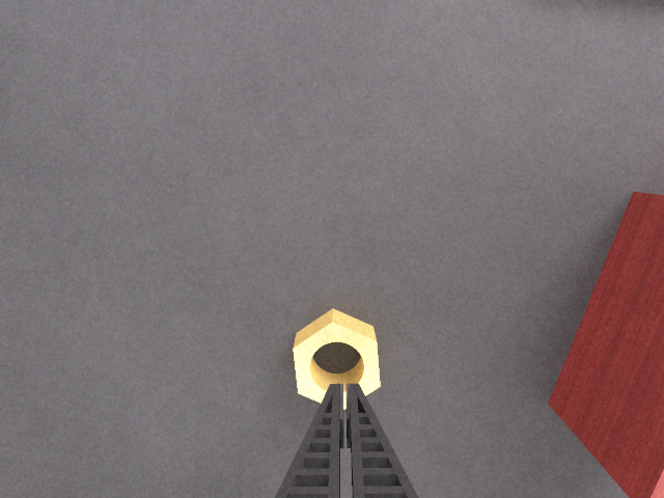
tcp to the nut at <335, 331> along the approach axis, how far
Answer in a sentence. In the gripper's forward direction, the gap from the tips to the nut at <335, 331> measures 1.9 centimetres.
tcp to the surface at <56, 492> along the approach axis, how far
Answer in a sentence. In the gripper's forward direction, the gap from the tips to the surface at <56, 492> measures 3.4 centimetres.
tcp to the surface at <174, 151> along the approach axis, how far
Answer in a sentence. In the gripper's forward direction, the gap from the tips to the surface at <174, 151> measures 3.6 centimetres.
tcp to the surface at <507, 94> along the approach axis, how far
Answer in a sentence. In the gripper's forward direction, the gap from the tips to the surface at <507, 94> measures 3.8 centimetres.
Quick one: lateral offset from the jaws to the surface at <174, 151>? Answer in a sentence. Compared with the fingertips, the surface at <174, 151> sits off to the side by 6.6 centimetres to the left.
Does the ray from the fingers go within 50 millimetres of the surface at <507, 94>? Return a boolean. false
